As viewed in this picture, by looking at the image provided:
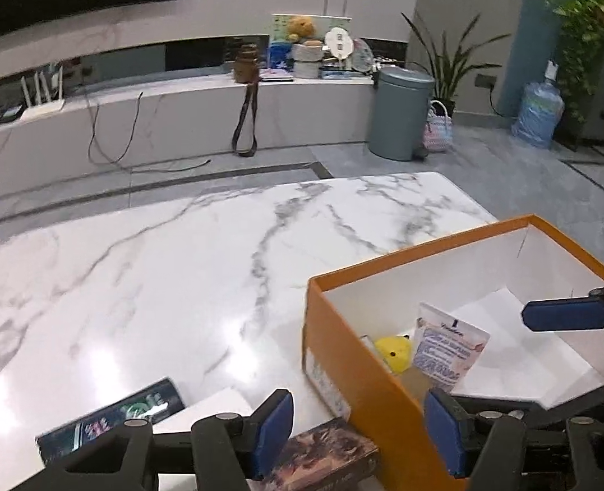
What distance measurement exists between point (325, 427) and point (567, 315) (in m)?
0.20

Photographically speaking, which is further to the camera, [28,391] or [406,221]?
[406,221]

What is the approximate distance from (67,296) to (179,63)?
5.215 feet

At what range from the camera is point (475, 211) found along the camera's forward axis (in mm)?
639

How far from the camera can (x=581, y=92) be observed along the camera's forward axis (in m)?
2.06

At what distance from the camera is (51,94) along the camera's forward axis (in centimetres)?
147.4

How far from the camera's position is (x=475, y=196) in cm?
156.7

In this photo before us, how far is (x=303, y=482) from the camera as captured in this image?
0.24 meters

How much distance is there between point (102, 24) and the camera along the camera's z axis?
1452 mm

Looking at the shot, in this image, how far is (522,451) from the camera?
73 mm

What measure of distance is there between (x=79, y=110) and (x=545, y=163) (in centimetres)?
226.5

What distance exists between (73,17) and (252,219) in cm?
153.7

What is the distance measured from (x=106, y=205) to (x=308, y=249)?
1143 mm

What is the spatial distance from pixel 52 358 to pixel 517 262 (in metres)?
0.52

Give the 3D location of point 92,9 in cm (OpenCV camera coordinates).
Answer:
(-87.2, -97.1, 134.3)

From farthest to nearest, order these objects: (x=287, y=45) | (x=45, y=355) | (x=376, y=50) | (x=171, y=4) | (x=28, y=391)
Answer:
(x=376, y=50)
(x=287, y=45)
(x=171, y=4)
(x=45, y=355)
(x=28, y=391)

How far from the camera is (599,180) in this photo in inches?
75.71

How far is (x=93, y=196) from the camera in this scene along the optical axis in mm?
1446

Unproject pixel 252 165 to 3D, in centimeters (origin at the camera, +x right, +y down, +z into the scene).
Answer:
(-20.4, -32.2, 166.7)

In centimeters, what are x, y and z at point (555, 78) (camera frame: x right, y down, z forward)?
(151.6, -110.0, 211.8)

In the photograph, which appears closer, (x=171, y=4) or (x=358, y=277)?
(x=358, y=277)

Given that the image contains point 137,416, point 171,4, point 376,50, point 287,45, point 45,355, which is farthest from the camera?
point 376,50

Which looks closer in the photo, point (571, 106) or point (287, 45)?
point (287, 45)
